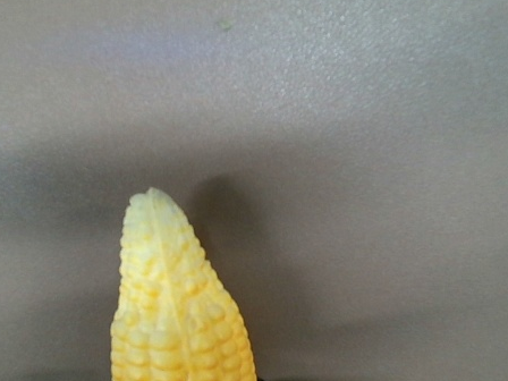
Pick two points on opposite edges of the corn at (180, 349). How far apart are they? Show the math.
Physical size ≈ 3.8 cm
Edges: (111, 349), (251, 349)
Size in the image = 251 - 111 = 140 px
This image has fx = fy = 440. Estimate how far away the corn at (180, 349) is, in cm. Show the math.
Depth = focal length × physical size / size in the image = 440 × 3.8 / 140 = 11.9 cm
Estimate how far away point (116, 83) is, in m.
0.125
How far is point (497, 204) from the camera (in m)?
0.130
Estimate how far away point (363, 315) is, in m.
0.142
